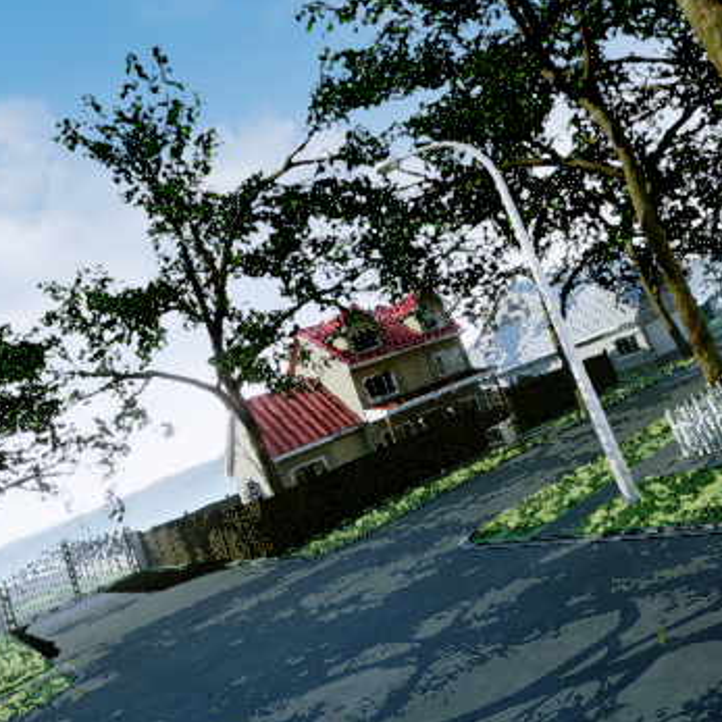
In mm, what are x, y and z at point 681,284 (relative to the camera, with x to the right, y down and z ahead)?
(10790, -2577, 21082)

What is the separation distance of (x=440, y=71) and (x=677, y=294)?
39.9ft

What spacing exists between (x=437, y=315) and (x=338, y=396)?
773cm

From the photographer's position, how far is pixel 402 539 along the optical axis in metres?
20.0

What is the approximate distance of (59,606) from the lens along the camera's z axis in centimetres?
4219

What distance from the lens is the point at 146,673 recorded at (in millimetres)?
17137

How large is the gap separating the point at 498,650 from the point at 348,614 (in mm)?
5614

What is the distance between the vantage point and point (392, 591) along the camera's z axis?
48.7 ft

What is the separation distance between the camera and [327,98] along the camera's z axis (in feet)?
79.6

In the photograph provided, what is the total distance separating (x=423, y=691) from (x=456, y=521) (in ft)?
33.6

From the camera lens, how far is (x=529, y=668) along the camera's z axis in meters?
8.52

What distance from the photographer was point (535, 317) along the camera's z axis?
5097 centimetres

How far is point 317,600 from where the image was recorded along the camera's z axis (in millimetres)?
17036

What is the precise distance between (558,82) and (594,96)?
1.47 meters

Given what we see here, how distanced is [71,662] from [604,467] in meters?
17.2

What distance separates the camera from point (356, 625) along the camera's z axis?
13.6 m

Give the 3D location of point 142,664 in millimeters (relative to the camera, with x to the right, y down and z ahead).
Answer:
(-5181, 7283, 18212)

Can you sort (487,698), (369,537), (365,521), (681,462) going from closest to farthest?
(487,698) < (681,462) < (369,537) < (365,521)

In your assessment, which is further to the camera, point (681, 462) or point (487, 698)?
point (681, 462)

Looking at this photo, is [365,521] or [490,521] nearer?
[490,521]

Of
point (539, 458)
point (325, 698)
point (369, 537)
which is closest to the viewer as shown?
point (325, 698)

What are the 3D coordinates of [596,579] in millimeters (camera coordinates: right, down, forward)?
(3675, 3326, 10407)
